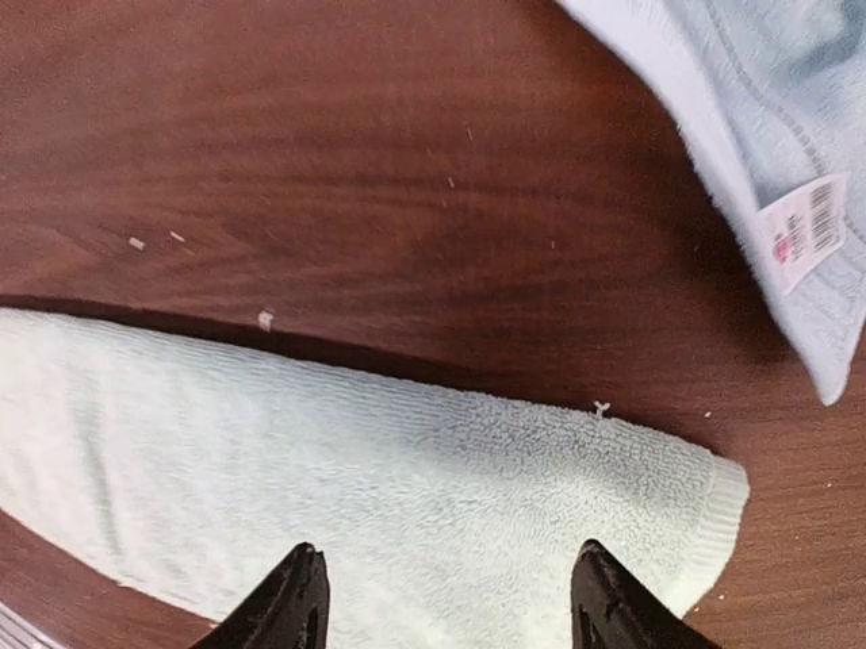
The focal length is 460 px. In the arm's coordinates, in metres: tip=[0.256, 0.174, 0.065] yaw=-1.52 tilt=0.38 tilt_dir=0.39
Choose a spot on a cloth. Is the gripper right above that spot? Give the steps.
Cloth: at (759, 80)
Going straight down, the gripper lands at: (466, 487)
Offset right in the image: about 0.103 m
Offset up in the image: about 0.131 m
Image right, in the arm's axes = (cos(yaw), sin(yaw)) = (cos(-1.52), sin(-1.52)) = (0.051, -0.999)
Image up, in the arm's axes = (-sin(yaw), cos(yaw)) = (0.999, 0.051)
Move = offset right * image right + offset up * image up = 0.103 * (0.051, -0.999) + 0.131 * (0.999, 0.051) = (0.136, -0.096) m
Goal = tip + move = (0.256, 0.174) + (0.136, -0.096) = (0.392, 0.078) m
Length of the move = sqrt(0.136^2 + (-0.096)^2) = 0.166 m
Lined up (within 0.02 m)? 0.166 >= 0.02, so no
